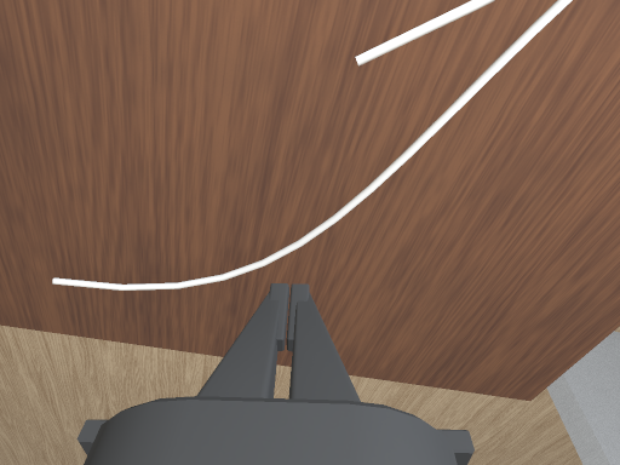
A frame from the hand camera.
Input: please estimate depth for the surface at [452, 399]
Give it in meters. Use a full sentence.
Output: In this image, the depth of the surface at [452, 399] is roughly 1.67 meters.
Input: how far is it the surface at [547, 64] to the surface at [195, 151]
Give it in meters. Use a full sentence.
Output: From the surface at [547, 64] to the surface at [195, 151] it is 0.20 meters.
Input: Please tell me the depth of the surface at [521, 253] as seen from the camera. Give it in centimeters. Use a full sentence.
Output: In this image, the depth of the surface at [521, 253] is roughly 30 centimeters.
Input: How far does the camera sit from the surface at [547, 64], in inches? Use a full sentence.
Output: Seen from the camera, the surface at [547, 64] lies at a depth of 8 inches.
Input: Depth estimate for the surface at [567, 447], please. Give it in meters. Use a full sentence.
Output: In this image, the depth of the surface at [567, 447] is roughly 1.96 meters.
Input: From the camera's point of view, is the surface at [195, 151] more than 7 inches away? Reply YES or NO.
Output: YES.
